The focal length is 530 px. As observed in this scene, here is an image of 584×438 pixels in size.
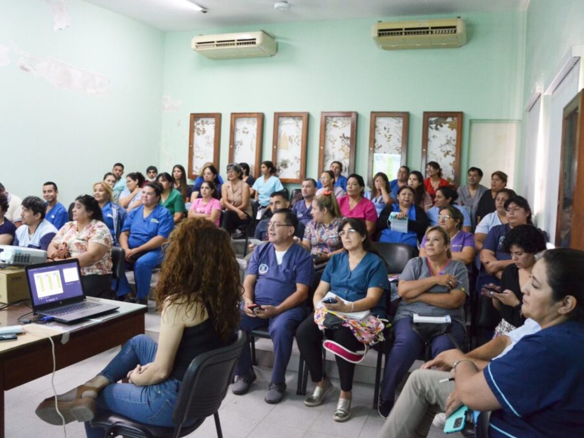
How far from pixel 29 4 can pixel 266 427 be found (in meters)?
5.99

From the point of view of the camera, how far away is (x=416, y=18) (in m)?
7.15

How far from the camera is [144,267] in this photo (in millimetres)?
4513

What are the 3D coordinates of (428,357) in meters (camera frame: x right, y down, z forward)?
(0.76, 0.77, 2.92)

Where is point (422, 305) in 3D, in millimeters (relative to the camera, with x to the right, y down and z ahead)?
(768, 513, 3115)

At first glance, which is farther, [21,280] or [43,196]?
[43,196]

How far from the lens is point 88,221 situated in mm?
3795

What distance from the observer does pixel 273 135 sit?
7.83m

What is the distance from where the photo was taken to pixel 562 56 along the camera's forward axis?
375cm

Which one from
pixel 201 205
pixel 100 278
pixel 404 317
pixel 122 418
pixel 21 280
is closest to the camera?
pixel 122 418

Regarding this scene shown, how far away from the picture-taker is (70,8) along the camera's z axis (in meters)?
6.89

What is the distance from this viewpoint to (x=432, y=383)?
2.06m

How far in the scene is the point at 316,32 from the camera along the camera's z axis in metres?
7.63

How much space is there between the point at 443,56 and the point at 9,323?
638 cm

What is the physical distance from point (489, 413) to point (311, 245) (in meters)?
2.72

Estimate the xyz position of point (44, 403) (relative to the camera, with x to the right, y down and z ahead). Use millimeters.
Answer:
(-890, 664, 1879)

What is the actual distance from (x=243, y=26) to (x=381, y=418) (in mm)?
6661

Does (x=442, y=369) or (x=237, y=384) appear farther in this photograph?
(x=237, y=384)

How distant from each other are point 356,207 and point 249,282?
196 cm

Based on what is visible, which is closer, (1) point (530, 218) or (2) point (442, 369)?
(2) point (442, 369)

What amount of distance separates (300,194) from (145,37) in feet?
11.6

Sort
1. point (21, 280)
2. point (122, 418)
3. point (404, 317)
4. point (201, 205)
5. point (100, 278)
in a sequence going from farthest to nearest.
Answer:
1. point (201, 205)
2. point (100, 278)
3. point (404, 317)
4. point (21, 280)
5. point (122, 418)

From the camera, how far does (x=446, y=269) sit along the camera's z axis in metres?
3.16
